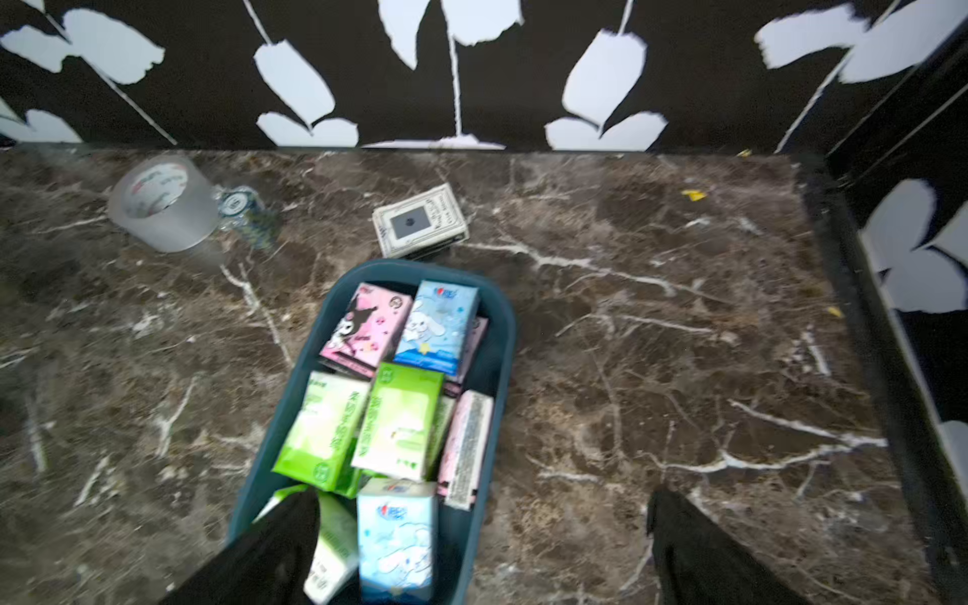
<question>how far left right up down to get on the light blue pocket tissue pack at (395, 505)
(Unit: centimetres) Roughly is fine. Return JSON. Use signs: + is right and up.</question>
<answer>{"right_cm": -6, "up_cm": -13}</answer>
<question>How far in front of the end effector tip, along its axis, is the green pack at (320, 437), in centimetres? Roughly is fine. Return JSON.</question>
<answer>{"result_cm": 12}</answer>
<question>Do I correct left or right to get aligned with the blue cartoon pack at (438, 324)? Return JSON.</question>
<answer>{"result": "left"}</answer>
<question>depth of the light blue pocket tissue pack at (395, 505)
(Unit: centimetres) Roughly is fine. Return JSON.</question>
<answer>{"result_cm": 24}</answer>
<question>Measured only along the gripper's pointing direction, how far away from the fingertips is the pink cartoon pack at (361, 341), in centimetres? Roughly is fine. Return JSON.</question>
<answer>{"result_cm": 17}</answer>
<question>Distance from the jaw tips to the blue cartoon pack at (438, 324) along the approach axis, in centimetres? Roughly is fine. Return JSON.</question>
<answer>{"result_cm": 18}</answer>
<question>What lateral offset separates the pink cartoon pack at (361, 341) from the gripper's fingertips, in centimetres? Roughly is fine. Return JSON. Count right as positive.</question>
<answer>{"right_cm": -10}</answer>
